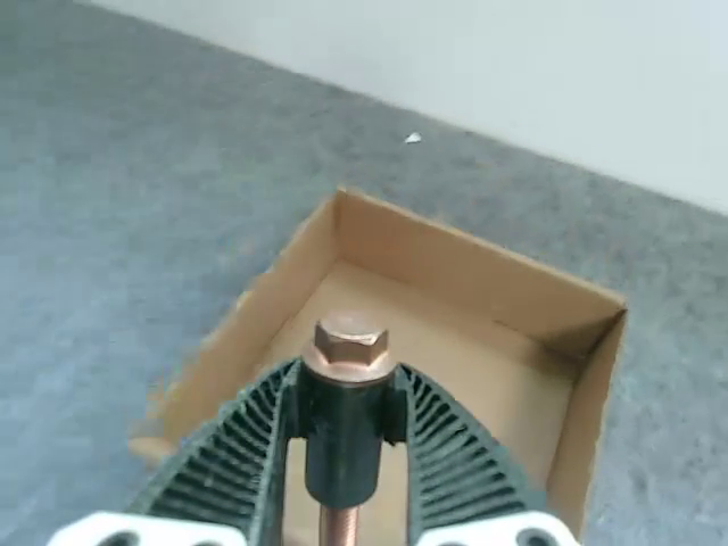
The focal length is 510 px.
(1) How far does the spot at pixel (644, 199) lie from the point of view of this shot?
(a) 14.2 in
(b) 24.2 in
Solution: (a) 14.2 in
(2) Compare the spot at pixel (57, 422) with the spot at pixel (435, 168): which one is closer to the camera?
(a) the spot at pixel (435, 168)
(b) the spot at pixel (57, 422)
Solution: (b) the spot at pixel (57, 422)
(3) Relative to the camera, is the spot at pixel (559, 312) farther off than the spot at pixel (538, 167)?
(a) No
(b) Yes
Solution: (a) No
